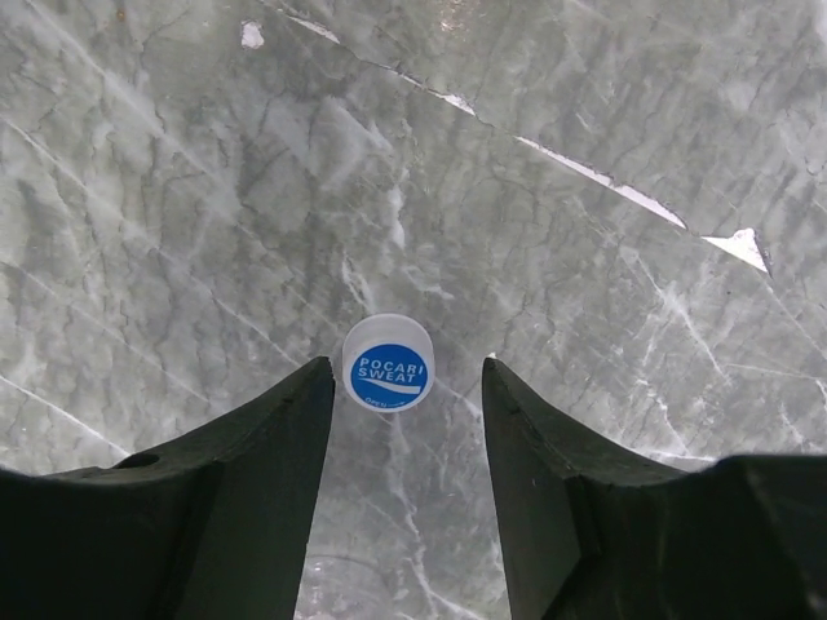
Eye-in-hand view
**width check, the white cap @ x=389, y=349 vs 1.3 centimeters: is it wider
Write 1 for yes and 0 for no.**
1

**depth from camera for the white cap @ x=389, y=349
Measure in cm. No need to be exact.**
Depth: 16 centimeters.

